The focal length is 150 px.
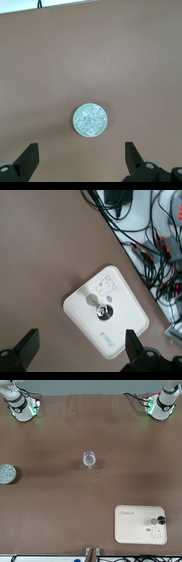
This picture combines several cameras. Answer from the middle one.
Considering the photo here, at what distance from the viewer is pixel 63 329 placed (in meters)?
0.483

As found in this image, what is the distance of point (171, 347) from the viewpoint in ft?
2.163

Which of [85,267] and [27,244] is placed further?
[85,267]

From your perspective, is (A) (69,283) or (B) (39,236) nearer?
(B) (39,236)

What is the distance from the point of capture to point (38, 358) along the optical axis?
18.73 inches

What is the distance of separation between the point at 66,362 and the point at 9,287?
1.047 ft

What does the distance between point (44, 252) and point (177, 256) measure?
442 mm

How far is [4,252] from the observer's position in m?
0.392

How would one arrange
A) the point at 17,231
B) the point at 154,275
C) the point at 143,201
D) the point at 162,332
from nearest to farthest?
the point at 17,231 < the point at 143,201 < the point at 154,275 < the point at 162,332

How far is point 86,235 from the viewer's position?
0.450m

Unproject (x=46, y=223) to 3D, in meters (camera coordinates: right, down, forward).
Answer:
(-0.124, -0.159, 0.410)

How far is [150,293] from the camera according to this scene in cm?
56.5

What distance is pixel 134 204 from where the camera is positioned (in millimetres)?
485

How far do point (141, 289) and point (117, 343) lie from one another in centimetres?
22.2

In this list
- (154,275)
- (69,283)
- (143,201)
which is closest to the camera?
(69,283)

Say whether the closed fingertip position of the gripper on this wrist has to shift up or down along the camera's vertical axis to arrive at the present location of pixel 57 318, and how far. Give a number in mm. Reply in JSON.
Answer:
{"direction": "down", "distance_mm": 55}

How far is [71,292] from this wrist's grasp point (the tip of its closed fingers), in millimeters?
310

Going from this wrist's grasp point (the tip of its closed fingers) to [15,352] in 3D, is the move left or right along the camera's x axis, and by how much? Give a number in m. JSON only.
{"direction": "left", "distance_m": 0.049}

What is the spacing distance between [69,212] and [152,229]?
0.297 metres

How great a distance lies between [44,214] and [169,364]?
0.429 m

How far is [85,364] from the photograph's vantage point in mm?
535

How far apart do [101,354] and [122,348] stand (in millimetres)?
85

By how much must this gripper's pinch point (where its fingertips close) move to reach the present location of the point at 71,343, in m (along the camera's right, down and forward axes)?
(-0.059, 0.151, 0.338)

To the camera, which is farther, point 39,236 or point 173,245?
point 173,245

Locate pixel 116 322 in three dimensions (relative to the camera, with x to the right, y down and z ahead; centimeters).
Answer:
(9.3, 15.2, 53.8)

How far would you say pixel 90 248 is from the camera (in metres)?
0.461

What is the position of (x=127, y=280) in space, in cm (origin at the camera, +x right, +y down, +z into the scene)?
(12.9, -0.2, 52.3)
